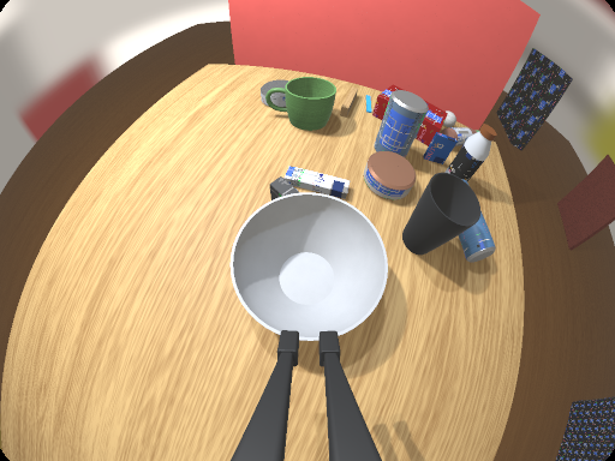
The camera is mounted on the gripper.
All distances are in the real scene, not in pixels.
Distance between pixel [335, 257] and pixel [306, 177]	13 centimetres
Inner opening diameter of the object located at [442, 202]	7 centimetres
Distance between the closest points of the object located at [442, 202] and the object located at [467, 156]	13 centimetres
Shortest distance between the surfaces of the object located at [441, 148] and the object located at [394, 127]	4 centimetres
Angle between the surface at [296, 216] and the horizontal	60 deg
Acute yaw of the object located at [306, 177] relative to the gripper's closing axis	14 deg
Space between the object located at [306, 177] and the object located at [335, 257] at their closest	7 centimetres
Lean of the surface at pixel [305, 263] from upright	90 deg
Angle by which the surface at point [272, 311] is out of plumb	33 deg
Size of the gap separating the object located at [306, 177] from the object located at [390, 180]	3 centimetres
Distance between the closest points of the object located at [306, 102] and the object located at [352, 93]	3 centimetres
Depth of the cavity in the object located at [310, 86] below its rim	7 centimetres
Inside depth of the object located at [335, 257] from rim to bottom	7 centimetres
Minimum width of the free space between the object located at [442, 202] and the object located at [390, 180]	4 centimetres
